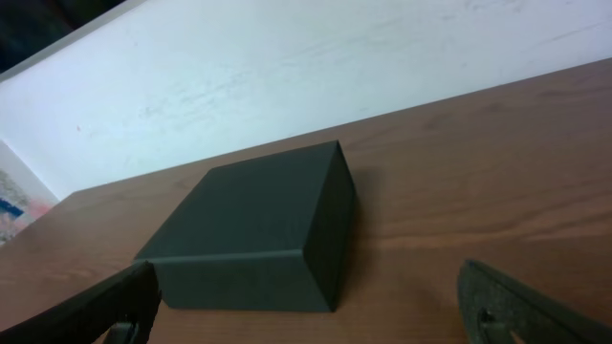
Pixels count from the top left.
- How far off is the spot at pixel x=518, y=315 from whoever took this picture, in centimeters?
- 6.8 centimeters
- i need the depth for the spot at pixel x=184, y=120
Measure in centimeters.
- 75.8 centimeters
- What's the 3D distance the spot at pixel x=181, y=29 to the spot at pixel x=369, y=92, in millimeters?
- 405 millimeters
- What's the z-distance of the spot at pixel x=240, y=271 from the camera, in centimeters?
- 28.1 centimeters
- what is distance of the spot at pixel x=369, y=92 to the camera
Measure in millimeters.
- 603 millimeters
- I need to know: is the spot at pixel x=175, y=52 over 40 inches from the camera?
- No
